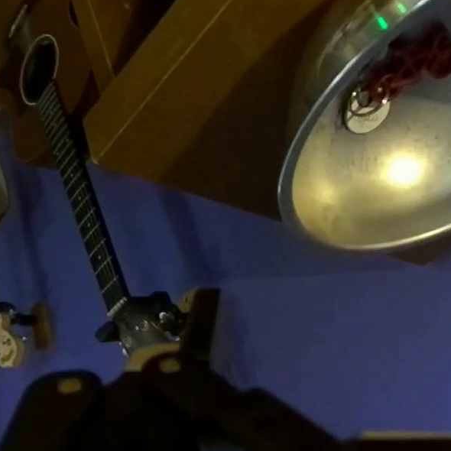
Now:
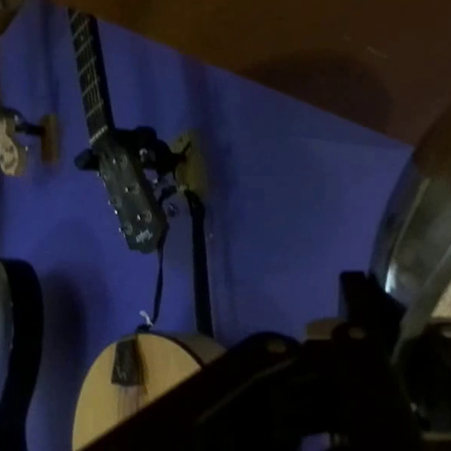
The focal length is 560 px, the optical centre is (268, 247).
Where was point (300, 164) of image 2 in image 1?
[309, 300]
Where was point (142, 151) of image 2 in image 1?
[162, 314]
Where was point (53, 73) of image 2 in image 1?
[40, 263]
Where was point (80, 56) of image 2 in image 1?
[89, 240]
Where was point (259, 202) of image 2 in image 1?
[276, 341]
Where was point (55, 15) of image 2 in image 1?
[36, 213]
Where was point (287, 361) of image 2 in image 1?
on the gripper
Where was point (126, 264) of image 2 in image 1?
hidden
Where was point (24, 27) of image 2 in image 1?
[4, 228]
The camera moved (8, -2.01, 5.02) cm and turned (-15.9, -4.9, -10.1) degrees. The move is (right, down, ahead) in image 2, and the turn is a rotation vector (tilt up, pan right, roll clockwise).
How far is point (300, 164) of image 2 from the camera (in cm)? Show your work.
Same point in image 1: (309, 300)
Lens distortion: small
Without the rotation = (309, 300) rotated by (15.9, 4.9, 10.1) degrees = (362, 155)
Parallax in x = 362 - 300 = 62 px
Pixels from centre = 362 - 268 = 94 px
Depth = (focal length × move right - pixels from centre × move ahead) / parallax = (560 × 8 - 94 × 5.02) / 62 = (4480 - 471.88) / 62 = 4008.12 / 62 = 64.6 cm
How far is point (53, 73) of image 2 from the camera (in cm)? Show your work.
Same point in image 1: (40, 263)
Lens distortion: small
Without the rotation = (40, 263) rotated by (15.9, 4.9, 10.1) degrees = (101, 70)
Parallax in x = 101 - 53 = 48 px
Pixels from centre = 101 - 268 = -167 px
Depth = (focal length × move right - pixels from centre × move ahead) / parallax = (560 × 8 - (-167) × 5.02) / 48 = (4480 - (-838.34)) / 48 = 5318.34 / 48 = 110.8 cm
